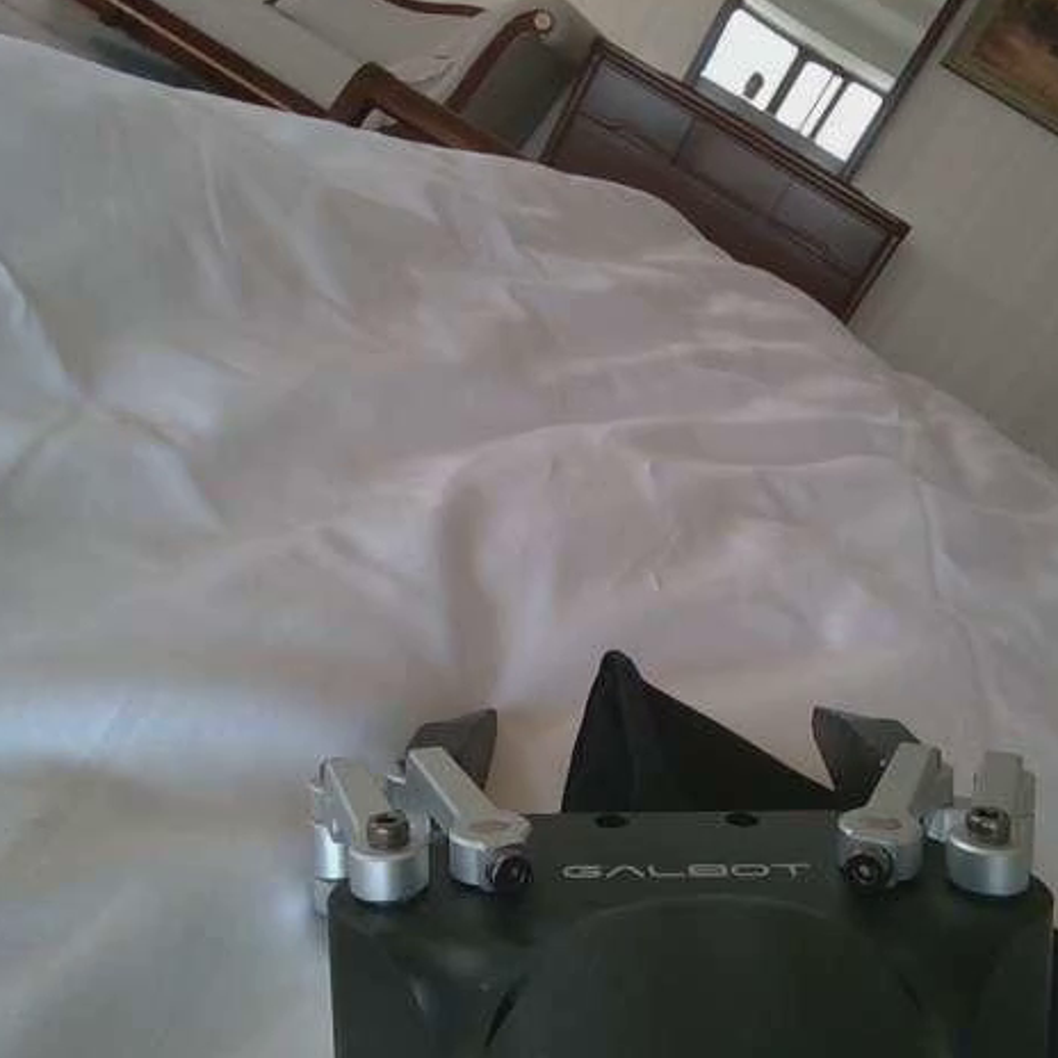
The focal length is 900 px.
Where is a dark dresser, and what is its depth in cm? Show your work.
Pixel: (635, 128)
Opposite edges: (571, 99), (883, 264)
Apparent span = √((883 - 571)² + (264 - 99)²) = 353 px
Real span ≈ 112.6 cm
Distance = focal length × real span / apparent span = 900 × 112.6 / 353 = 287.1 cm
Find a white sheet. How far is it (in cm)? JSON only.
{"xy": [299, 438], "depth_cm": 26.0}
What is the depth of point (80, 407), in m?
0.21
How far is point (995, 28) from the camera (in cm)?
296.8
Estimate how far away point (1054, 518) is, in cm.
89.3
